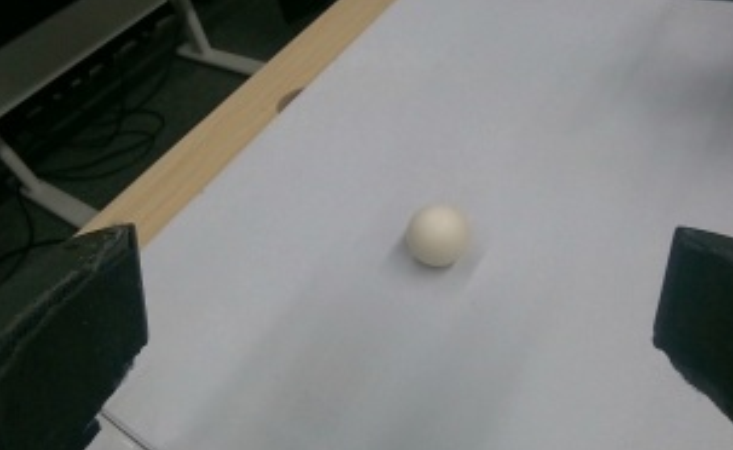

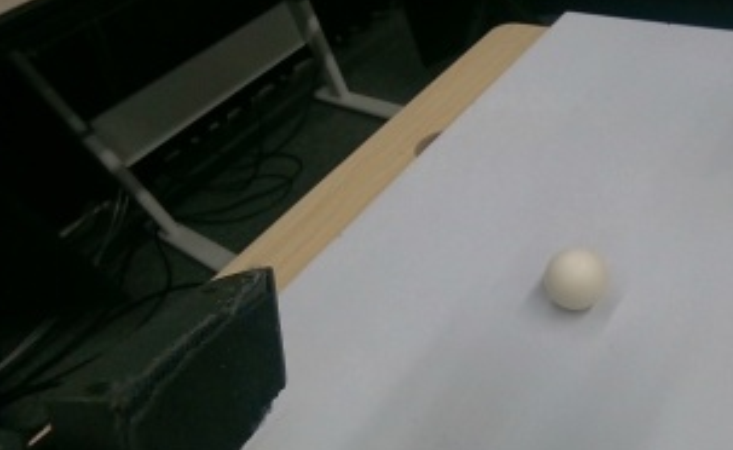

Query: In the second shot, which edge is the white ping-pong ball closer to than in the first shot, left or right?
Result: right
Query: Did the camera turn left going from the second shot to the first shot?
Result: no
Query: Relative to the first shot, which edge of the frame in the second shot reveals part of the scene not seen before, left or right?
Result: left
